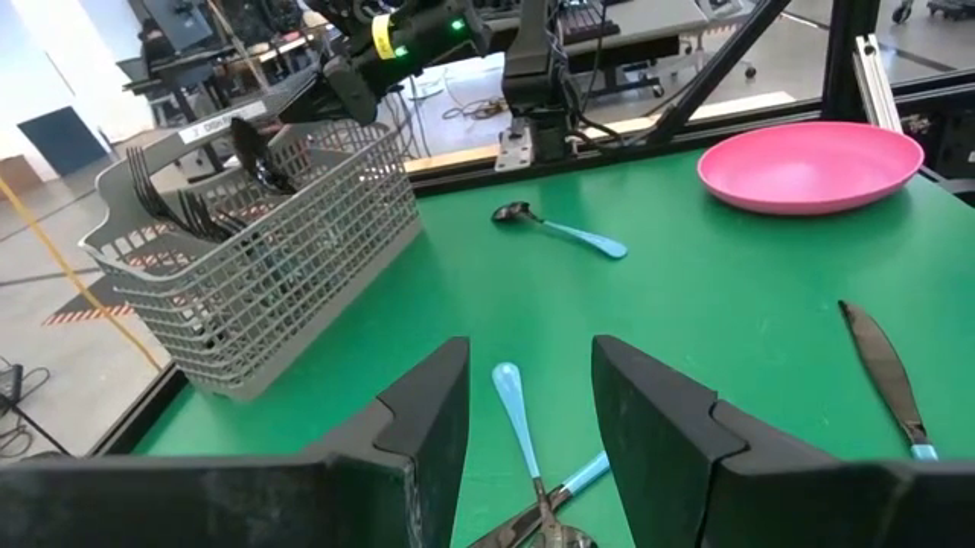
Query: For alignment with the knife blade seen at x=881, y=363, what lateral step should the arm take (cm)? Return JSON. Use signs: + is right.
Result: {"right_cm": 23.2}
Query: Would the knife blade seen at x=881, y=363 remain out ahead of the end effector after it moves 30 cm forward? Return JSON.
Result: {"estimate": false}
Query: How far forward along the gripper's pointing direction does the light blue handle seen at x=506, y=373 sit relative to the gripper's fingertips (cm)? Return JSON.
Result: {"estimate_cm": 23.4}
